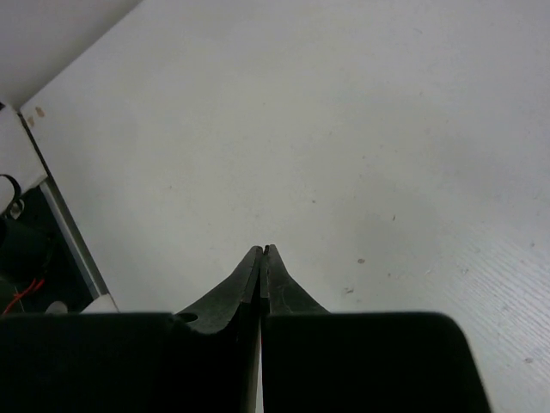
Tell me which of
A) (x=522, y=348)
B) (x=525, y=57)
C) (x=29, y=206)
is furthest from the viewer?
(x=29, y=206)

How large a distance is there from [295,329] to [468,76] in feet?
1.19

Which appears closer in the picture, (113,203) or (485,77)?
(485,77)

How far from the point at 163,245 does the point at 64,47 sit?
15.76 inches

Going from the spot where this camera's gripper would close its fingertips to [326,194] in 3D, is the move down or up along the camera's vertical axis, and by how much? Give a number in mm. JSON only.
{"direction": "up", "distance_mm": 32}

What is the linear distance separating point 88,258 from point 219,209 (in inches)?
6.45

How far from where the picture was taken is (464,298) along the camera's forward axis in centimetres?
25.0

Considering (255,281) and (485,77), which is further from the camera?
(485,77)

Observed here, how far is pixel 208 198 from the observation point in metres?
0.35

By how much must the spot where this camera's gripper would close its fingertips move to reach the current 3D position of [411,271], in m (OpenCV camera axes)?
(0.112, 0.030, 0.118)

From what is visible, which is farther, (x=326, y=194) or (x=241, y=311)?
(x=326, y=194)

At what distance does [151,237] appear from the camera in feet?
1.17

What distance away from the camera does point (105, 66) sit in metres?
0.49

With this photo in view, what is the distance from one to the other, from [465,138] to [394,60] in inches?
4.45

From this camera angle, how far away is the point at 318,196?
0.32 metres

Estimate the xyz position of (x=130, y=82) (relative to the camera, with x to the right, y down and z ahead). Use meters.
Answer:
(-0.200, -0.173, 0.460)

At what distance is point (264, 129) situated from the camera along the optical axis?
1.192ft

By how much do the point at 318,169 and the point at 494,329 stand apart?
0.622 ft

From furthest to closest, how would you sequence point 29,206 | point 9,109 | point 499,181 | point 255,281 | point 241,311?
point 9,109 > point 29,206 > point 499,181 > point 255,281 > point 241,311

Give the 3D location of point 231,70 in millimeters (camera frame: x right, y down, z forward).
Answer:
(-55, -167, 411)

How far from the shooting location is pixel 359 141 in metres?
0.32

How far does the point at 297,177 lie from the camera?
330 mm

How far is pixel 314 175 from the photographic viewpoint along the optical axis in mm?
325

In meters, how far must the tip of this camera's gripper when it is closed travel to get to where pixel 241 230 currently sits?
0.18

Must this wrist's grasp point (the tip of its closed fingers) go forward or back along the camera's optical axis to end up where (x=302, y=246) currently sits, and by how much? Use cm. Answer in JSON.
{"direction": "forward", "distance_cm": 15.3}

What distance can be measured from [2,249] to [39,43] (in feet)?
1.15

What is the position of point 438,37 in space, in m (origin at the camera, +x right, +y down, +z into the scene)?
(0.165, -0.174, 0.342)
